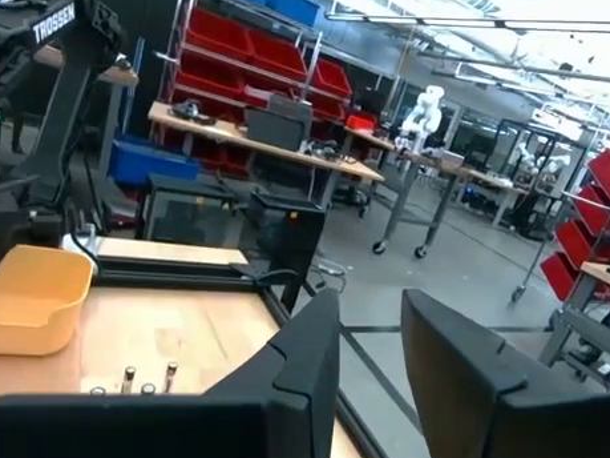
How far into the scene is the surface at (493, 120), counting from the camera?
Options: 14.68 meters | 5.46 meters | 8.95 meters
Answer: 5.46 meters
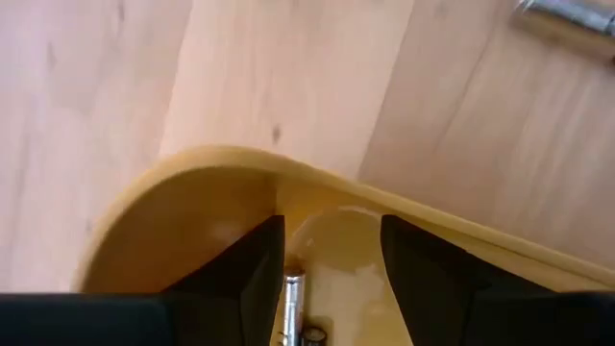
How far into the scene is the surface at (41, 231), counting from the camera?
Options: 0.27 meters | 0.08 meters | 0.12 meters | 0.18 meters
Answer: 0.18 meters
